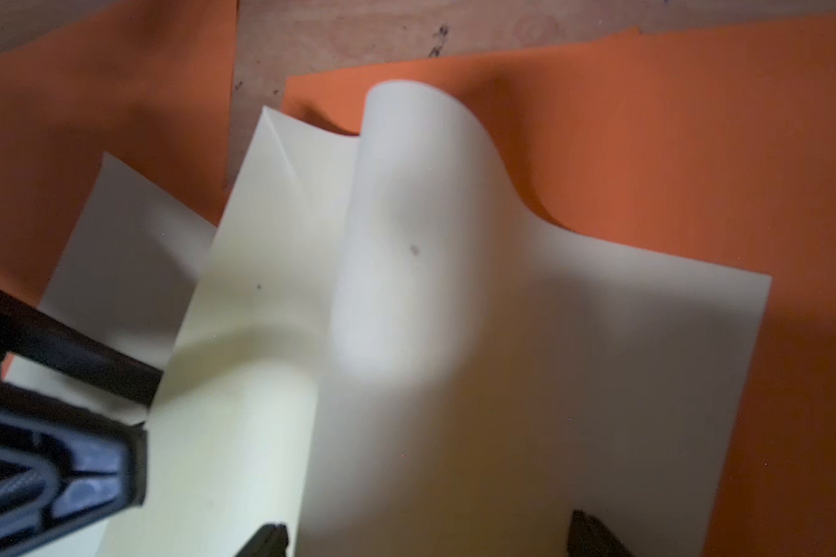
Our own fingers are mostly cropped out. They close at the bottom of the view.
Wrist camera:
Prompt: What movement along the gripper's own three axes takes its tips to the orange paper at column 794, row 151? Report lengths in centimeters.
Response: 8.5cm to the right, then 7.6cm up, then 3.8cm forward

